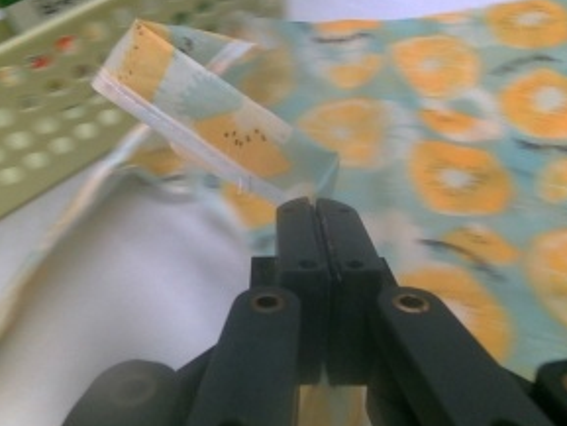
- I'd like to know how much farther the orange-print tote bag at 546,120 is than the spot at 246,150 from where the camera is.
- 0.064 metres
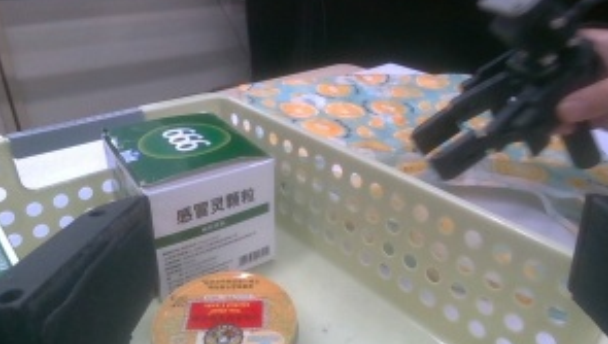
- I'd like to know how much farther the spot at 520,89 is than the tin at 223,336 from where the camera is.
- 0.114 metres
